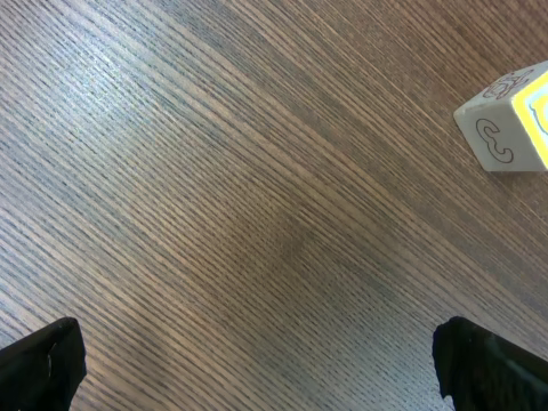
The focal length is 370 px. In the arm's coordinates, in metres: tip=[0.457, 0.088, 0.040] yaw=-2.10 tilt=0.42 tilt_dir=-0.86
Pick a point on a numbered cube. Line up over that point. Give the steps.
Numbered cube: at (534, 115)
Where the gripper would land: (244, 282)
Error right in the image ≈ 0.097 m
Error up in the image ≈ 0.064 m
Image right, in the arm's axes = (cos(yaw), sin(yaw)) = (cos(-2.10), sin(-2.10)) = (-0.505, -0.863)
Image up, in the arm's axes = (-sin(yaw), cos(yaw)) = (0.863, -0.505)
Move = error right * image right + error up * image up = 0.097 * (-0.505, -0.863) + 0.064 * (0.863, -0.505) = (0.006, -0.116) m
Goal = tip + move = (0.457, 0.088) + (0.006, -0.116) = (0.463, -0.028) m
Length of the move = sqrt(0.006^2 + (-0.116)^2) = 0.116 m
Lined up before moving (within 0.02 m)? 0.116 >= 0.02, so no
